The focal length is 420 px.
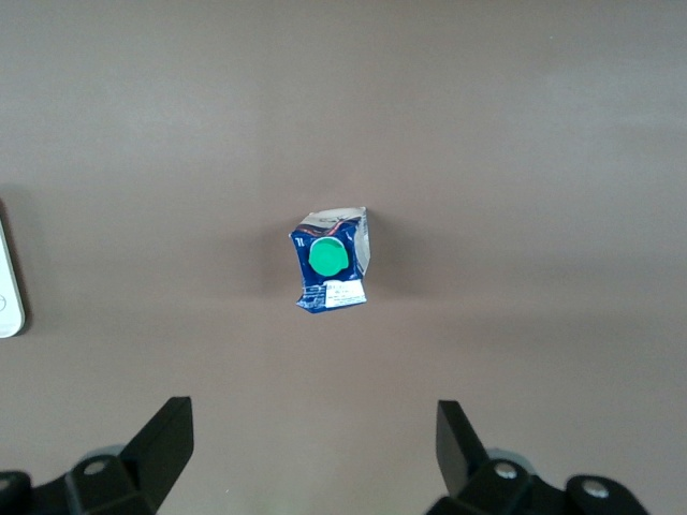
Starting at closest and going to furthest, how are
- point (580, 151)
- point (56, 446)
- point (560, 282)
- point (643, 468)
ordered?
point (580, 151) → point (560, 282) → point (643, 468) → point (56, 446)

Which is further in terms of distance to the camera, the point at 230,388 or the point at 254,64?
the point at 230,388

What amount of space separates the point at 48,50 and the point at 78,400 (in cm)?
49.4

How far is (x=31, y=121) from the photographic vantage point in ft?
1.786

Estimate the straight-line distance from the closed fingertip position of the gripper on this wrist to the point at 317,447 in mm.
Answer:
513

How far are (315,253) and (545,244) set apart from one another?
33.9 centimetres

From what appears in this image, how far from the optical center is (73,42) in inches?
20.50

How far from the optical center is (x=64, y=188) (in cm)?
56.1

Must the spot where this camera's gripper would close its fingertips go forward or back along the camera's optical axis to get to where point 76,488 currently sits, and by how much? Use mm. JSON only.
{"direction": "back", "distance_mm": 65}

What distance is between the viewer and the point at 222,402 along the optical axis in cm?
61.6

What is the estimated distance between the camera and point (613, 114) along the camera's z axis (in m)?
0.503

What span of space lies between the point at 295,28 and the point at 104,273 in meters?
0.419

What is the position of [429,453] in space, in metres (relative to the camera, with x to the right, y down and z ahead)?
(0.124, 0.289, 0.615)

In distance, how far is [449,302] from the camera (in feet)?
1.850

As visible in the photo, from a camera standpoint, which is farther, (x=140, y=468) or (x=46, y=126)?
(x=46, y=126)

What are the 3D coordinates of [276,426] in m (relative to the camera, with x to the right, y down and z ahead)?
(-0.105, 0.251, 0.619)

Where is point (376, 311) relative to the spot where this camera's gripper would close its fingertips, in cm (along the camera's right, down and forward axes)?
(5.2, 1.3, 40.9)

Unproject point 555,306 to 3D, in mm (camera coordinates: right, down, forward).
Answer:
(282, 64, 557)

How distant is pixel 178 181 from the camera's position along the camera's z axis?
1.805 feet

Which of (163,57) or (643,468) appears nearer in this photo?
(163,57)

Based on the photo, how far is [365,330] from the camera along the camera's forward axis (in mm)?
579

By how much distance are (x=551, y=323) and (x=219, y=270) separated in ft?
1.507

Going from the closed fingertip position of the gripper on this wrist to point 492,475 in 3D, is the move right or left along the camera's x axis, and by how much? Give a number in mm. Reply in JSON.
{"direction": "right", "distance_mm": 47}

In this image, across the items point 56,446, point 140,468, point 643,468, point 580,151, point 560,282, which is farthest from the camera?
point 56,446

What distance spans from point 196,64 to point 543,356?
1.968ft

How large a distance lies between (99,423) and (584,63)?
839 mm

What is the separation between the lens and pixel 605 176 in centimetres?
51.8
